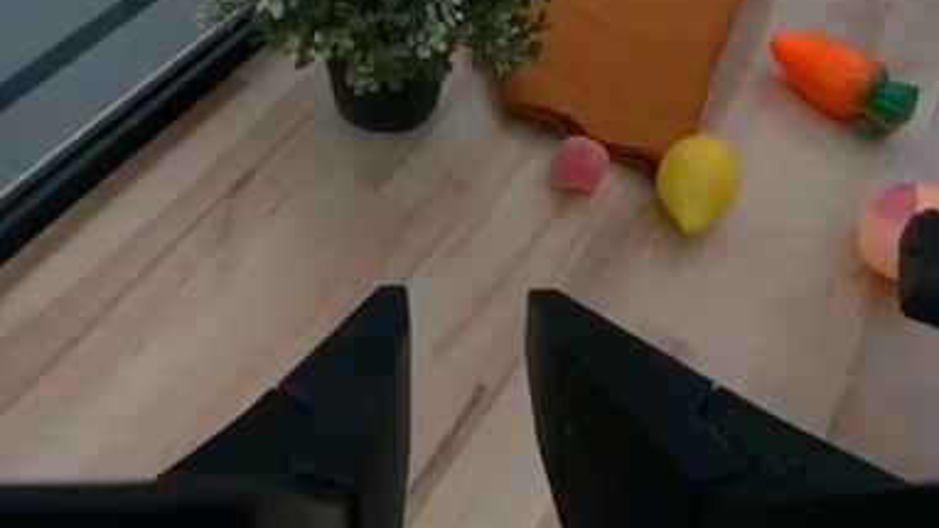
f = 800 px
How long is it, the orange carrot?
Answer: 8.9 centimeters.
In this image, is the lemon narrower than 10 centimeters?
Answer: Yes.
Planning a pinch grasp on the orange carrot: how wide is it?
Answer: 3.9 centimeters.
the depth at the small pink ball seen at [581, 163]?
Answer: 44.9 centimeters.
